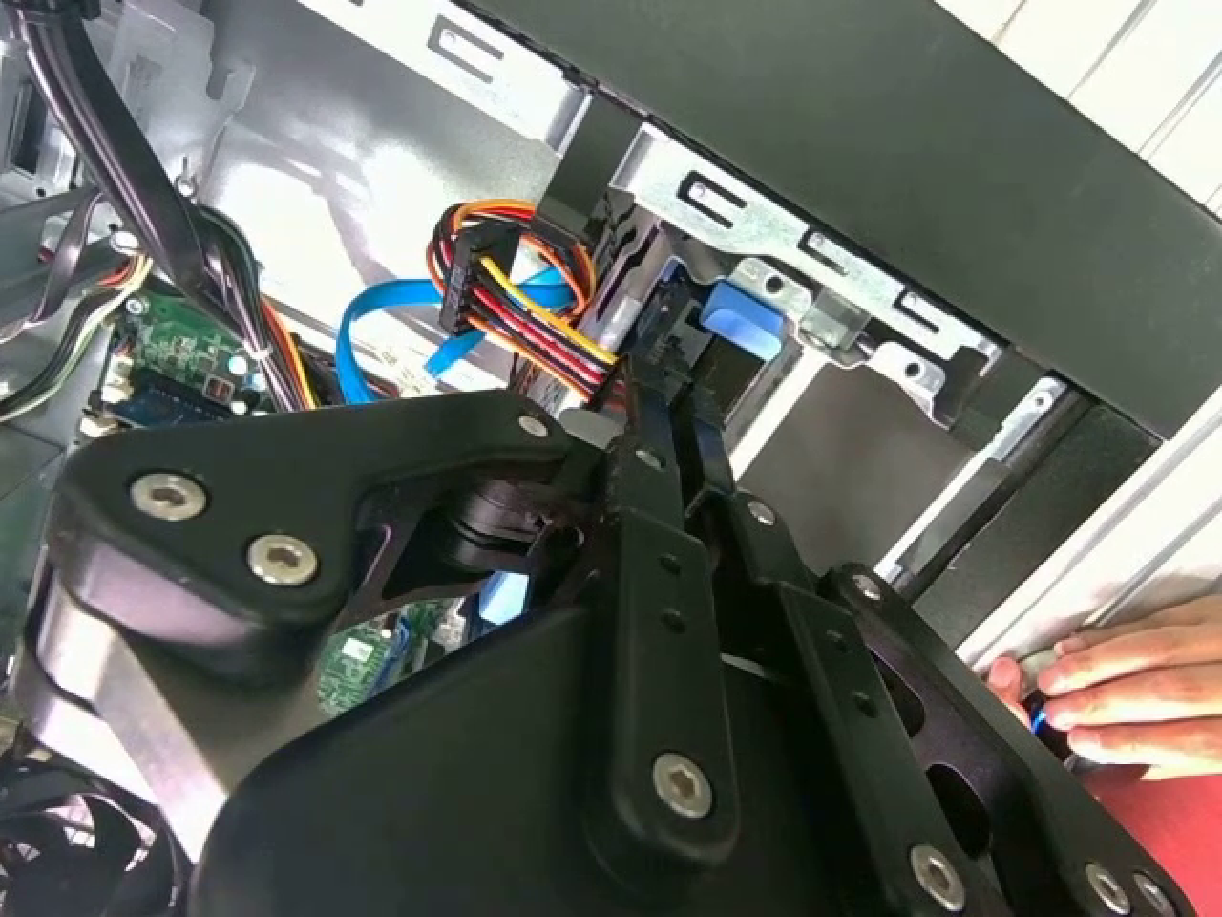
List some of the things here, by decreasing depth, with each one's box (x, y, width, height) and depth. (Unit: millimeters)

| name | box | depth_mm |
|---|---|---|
| green circuit board | [319, 602, 130, 114] | 382 |
| blue flat cable | [367, 615, 45, 84] | 361 |
| green circuit board | [111, 294, 160, 132] | 306 |
| black cable bundle | [0, 290, 115, 126] | 287 |
| black cable bundle | [2, 0, 305, 411] | 221 |

